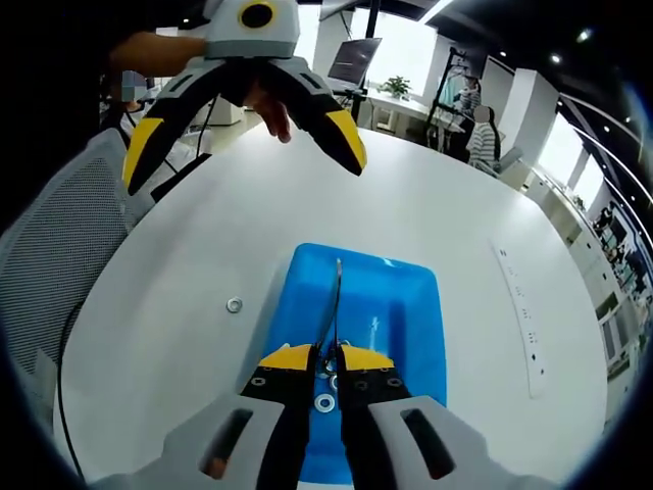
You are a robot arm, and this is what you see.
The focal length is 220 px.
From where this photo was taken, how far away is the spot at pixel 488,258, in centimeters?
Answer:
Roughly 28.4 cm from the viewpoint.
does the spot at pixel 444,282 sit closer to the lens than the spot at pixel 209,140 does
Write 1 for yes and 0 for no.
Answer:
1
What distance is the spot at pixel 408,349 from the camera at, in centimeters?
Answer:
Maybe 16.6 cm.
Camera distance of the spot at pixel 384,261, in centimeters?
Answer:
I'd estimate 17.7 cm.
quick check: the spot at pixel 430,114 or the spot at pixel 231,324 closer to cam?
Answer:
The spot at pixel 231,324 is closer.
Not the pixel distance, the real one: how far is the spot at pixel 430,114 from the spot at pixel 488,258, in centimeters?
Answer:
Just about 170.5 cm.
distance the spot at pixel 231,324 and the spot at pixel 444,282
(Unit: centimeters)
Answer:
Close to 24.2 cm.
